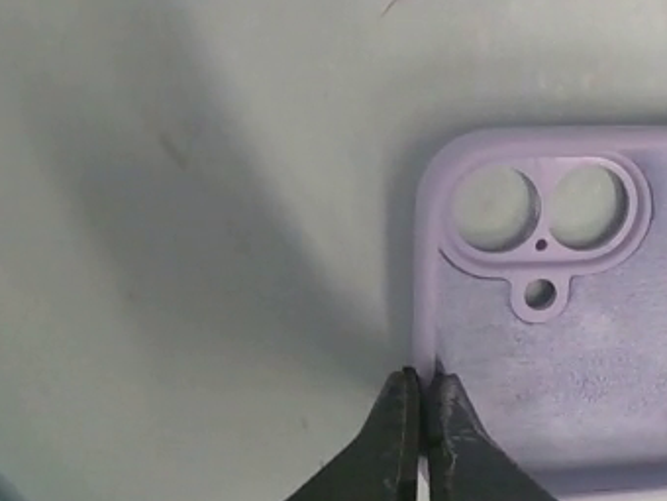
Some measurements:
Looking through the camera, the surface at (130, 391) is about 15.4 centimetres away.
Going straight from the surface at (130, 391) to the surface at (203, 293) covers 2.5 centimetres.
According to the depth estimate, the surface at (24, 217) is 14.4 centimetres from the camera.
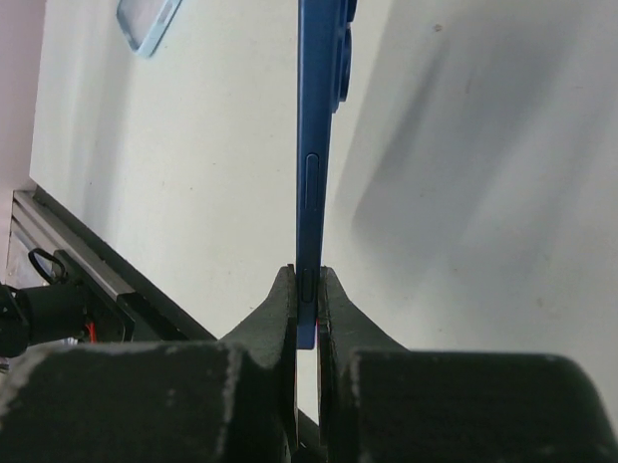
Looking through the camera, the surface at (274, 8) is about 26.9 centimetres away.
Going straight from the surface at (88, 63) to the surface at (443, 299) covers 47.7 centimetres.
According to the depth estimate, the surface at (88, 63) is 45.5 centimetres from the camera.
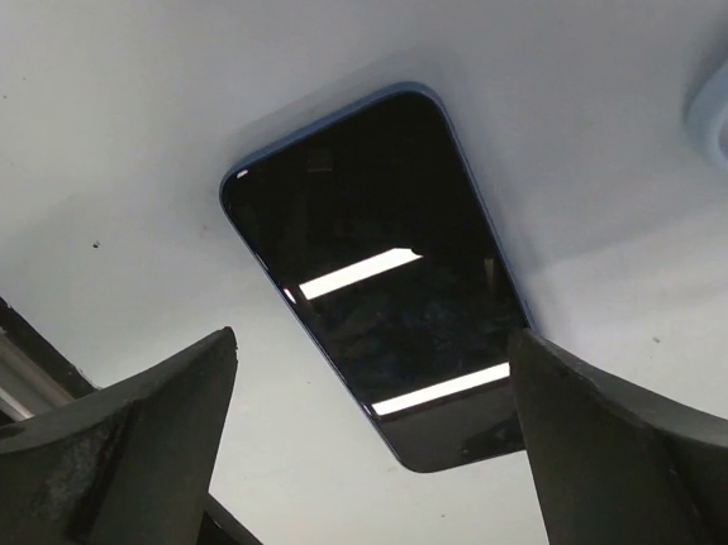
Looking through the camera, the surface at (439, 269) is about 15.8 centimetres away.
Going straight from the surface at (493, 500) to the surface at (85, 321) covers 19.5 centimetres.
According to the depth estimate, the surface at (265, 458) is 22.8 centimetres from the camera.
